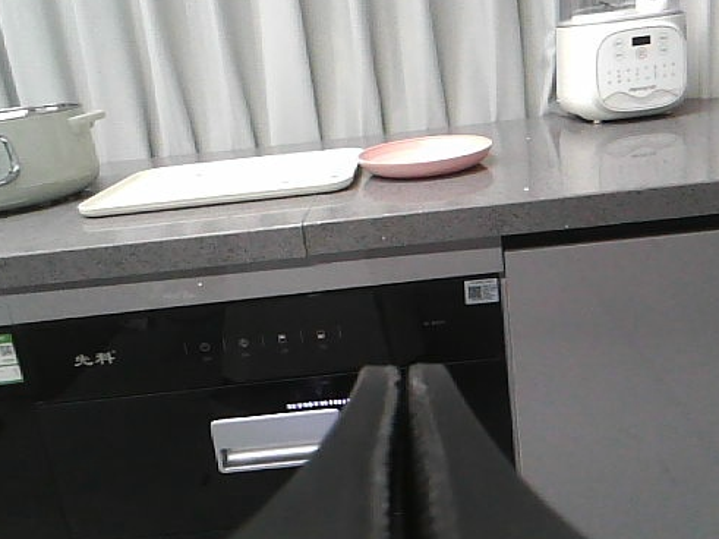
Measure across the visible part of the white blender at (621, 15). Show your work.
Physical size: about 23.3 cm
Endpoints: (558, 15), (684, 15)
Apparent size = 684 - 558 = 126 px
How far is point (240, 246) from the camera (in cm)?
83.8
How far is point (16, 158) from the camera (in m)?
1.031
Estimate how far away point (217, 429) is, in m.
0.928
